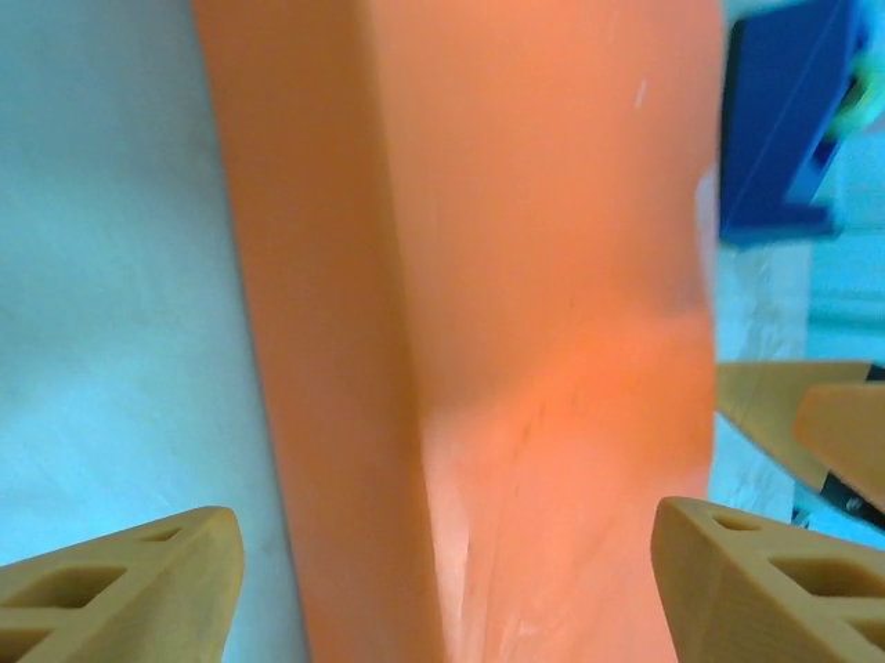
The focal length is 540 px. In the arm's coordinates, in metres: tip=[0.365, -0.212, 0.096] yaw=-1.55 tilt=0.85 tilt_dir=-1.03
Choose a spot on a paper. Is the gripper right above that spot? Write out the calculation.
Paper: pixel (527, 275)
Spot straight below the gripper: (367, 491)
Offset right in the image: about 0.032 m
Offset up in the image: about 0.044 m
Image right, in the arm's axes = (cos(yaw), sin(yaw)) = (cos(-1.55), sin(-1.55)) = (0.021, -1.000)
Image up, in the arm's axes = (-sin(yaw), cos(yaw)) = (1.000, 0.021)
Move = offset right * image right + offset up * image up = 0.032 * (0.021, -1.000) + 0.044 * (1.000, 0.021) = (0.045, -0.031) m
Target = tip + move = (0.365, -0.212) + (0.045, -0.031) = (0.410, -0.243) m
Length of the move = sqrt(0.045^2 + (-0.031)^2) = 0.055 m
Lined up (within 0.02 m)? 0.055 >= 0.02, so no
